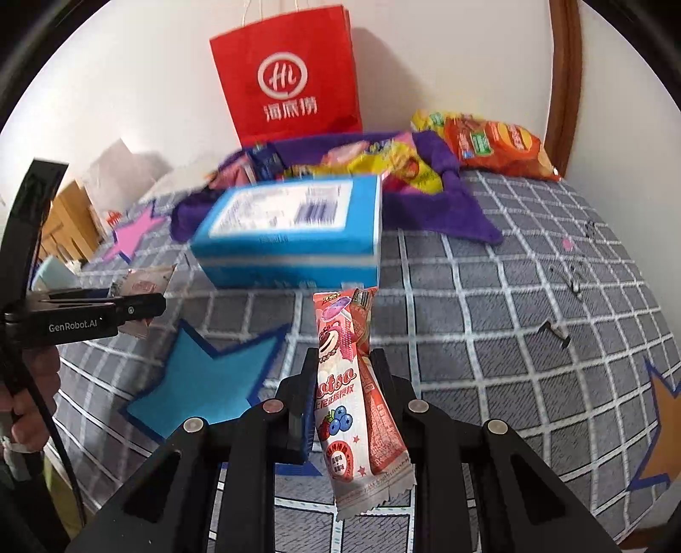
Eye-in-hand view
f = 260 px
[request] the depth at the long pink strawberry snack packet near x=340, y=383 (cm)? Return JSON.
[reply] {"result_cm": 9.2}
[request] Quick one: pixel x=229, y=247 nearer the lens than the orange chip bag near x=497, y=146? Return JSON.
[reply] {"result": true}
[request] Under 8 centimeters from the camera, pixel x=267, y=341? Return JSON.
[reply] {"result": false}
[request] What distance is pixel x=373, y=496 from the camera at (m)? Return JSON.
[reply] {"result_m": 0.060}
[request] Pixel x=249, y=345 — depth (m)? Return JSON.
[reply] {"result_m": 0.186}
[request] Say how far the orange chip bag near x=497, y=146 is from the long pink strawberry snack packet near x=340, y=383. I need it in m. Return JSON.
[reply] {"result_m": 0.393}
